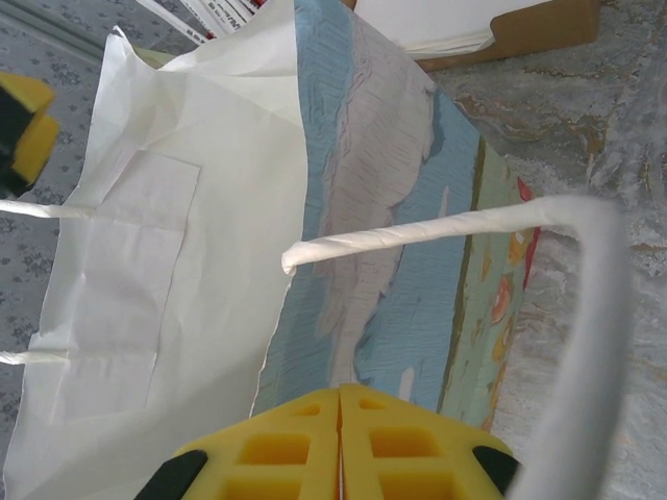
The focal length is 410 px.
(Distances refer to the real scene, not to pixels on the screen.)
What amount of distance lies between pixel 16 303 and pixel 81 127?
333 millimetres

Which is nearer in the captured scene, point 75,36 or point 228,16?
point 228,16

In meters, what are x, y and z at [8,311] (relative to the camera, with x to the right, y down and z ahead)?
(-0.517, 0.097, 0.638)

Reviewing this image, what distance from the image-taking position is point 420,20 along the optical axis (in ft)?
1.115

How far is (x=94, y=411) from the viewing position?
18.7 centimetres

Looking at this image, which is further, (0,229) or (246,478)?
(0,229)

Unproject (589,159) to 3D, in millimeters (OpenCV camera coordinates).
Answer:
(182, -65, 289)

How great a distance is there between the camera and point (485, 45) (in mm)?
313

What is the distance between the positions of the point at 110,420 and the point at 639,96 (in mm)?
375

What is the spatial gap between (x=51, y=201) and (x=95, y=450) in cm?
66.4

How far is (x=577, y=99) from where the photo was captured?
0.298 metres

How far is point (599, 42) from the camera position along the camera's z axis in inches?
11.59

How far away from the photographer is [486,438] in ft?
0.216

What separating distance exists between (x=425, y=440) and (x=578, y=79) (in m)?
0.325

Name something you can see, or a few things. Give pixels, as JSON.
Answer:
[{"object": "string handle", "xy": [418, 233]}]

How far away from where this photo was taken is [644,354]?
0.255 metres

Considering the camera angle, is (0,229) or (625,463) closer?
(625,463)

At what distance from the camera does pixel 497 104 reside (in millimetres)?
335
